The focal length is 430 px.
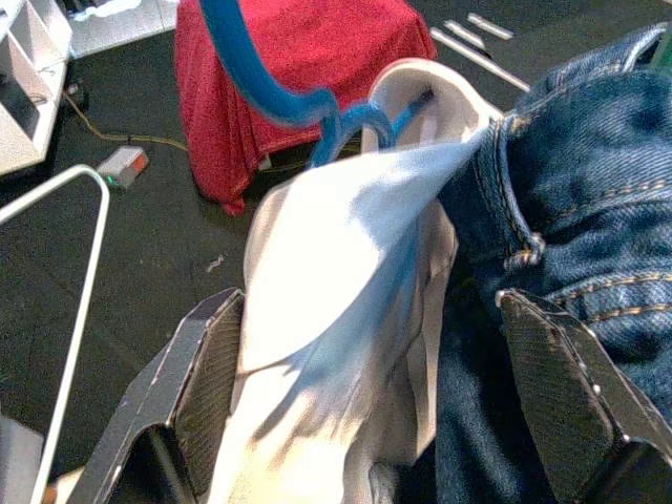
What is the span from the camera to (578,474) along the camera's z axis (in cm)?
7.3

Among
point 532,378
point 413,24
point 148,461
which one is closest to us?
point 148,461

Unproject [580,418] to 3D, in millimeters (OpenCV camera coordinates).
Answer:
(42, 29, 73)

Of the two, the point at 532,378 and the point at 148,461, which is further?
the point at 532,378

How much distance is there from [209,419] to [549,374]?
0.219ft

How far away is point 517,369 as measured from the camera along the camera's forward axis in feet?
0.33

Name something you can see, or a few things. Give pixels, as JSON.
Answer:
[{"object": "white garment", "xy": [336, 273]}]

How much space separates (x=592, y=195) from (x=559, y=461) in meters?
0.08

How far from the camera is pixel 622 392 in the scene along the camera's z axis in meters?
0.07

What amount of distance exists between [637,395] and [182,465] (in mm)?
76

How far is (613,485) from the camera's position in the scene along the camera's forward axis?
68 millimetres

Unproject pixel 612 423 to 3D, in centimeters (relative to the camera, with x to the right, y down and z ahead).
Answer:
(4.3, 2.7, 6.7)

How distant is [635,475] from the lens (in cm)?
6.6

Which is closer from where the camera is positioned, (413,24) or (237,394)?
(237,394)

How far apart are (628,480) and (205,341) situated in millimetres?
74

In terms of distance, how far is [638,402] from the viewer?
6.9 centimetres

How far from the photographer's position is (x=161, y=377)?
7.3cm

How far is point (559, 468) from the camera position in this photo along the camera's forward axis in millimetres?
79
